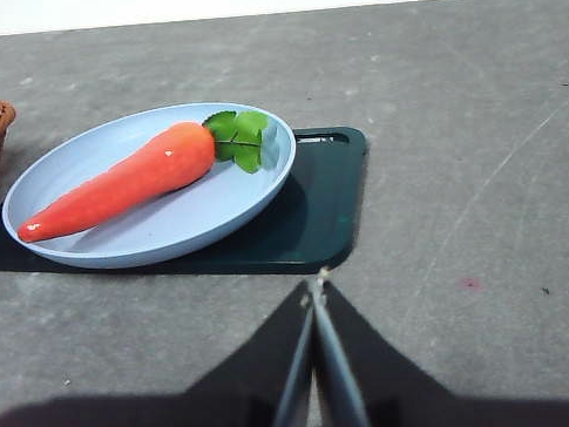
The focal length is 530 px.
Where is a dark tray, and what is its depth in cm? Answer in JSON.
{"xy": [303, 234], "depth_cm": 33.0}
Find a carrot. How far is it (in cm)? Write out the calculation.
Position in the image: (178, 155)
Opposite edges: (37, 241), (213, 135)
Apparent size = √((213 − 37)² + (241 − 135)²) = 205 px
Real size ≈ 13.1 cm
Depth = focal length × real size / apparent size = 530 × 13.1 / 205 = 33.9 cm
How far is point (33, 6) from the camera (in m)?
0.792
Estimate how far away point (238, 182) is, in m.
0.383
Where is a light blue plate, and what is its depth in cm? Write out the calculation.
Position in the image: (185, 219)
Opposite edges: (6, 228), (295, 145)
Apparent size = √((295 − 6)² + (228 − 145)²) = 301 px
Real size ≈ 18.6 cm
Depth = focal length × real size / apparent size = 530 × 18.6 / 301 = 32.8 cm
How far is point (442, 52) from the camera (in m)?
0.556
